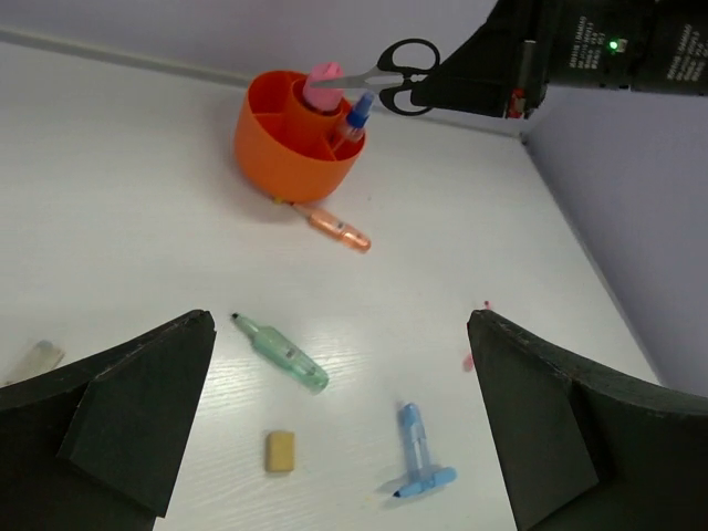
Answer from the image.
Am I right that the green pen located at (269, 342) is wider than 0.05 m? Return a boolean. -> false
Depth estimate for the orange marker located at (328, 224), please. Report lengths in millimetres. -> 540 mm
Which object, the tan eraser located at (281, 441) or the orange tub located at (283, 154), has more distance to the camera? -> the orange tub
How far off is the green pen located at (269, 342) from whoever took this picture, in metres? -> 0.424 m
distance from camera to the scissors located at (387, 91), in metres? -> 0.371 m
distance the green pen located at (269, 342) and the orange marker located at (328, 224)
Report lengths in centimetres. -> 18.0 cm
